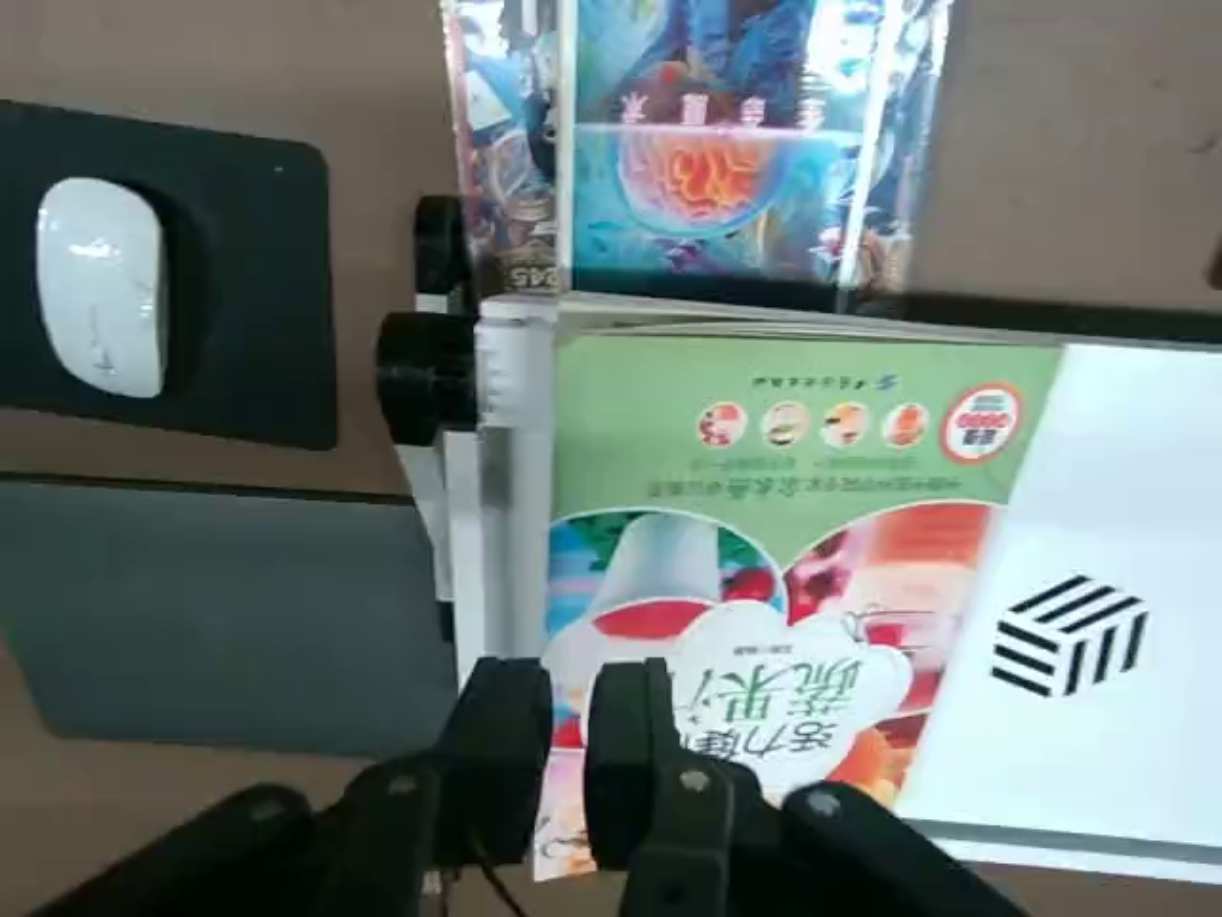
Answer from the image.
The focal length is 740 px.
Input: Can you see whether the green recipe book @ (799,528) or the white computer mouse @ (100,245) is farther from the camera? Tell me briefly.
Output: the white computer mouse
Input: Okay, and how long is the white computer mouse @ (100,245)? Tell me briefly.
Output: Somewhere around 10.8 centimeters.
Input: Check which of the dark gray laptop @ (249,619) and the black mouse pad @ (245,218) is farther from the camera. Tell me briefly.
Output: The dark gray laptop is more distant.
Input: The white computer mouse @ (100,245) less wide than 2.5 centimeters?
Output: No
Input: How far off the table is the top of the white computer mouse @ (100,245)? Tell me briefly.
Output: Its top is 2.4 centimeters up.
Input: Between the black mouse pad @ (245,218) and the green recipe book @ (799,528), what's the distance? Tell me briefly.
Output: ~30.6 centimeters
